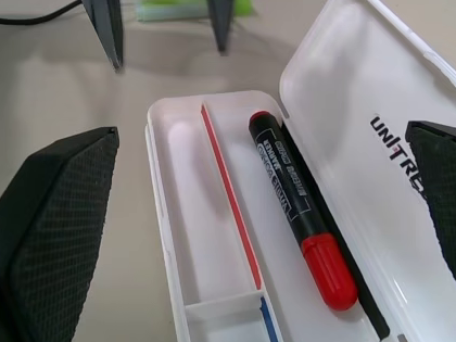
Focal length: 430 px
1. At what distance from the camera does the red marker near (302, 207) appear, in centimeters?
Roughly 22.0 centimeters.
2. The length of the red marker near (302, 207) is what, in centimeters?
I'd say 12.4 centimeters.
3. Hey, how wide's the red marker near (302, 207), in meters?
That'd be about 0.016 meters.
